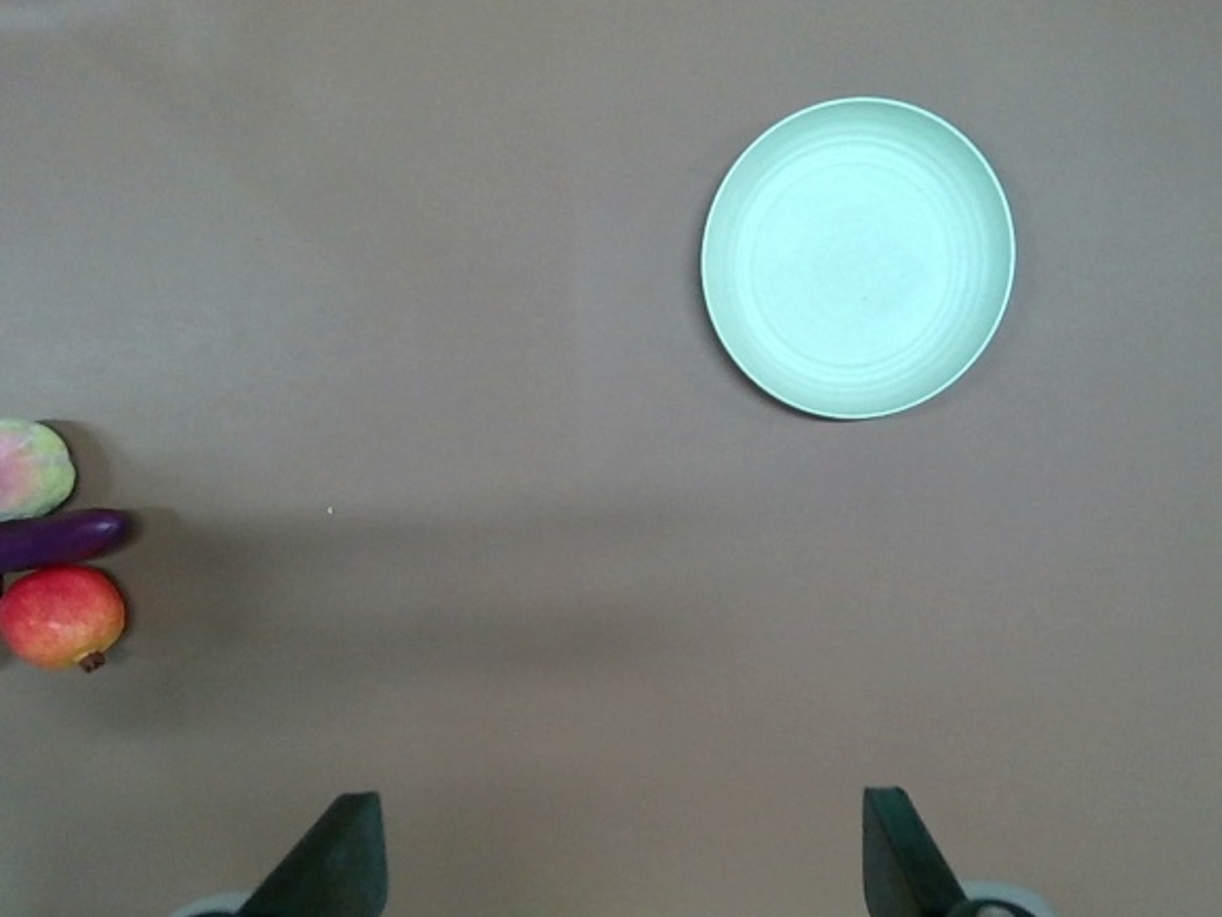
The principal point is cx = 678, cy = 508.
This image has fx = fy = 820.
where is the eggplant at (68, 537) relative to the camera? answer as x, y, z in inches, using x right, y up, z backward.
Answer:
(-18.3, -0.9, -24.2)
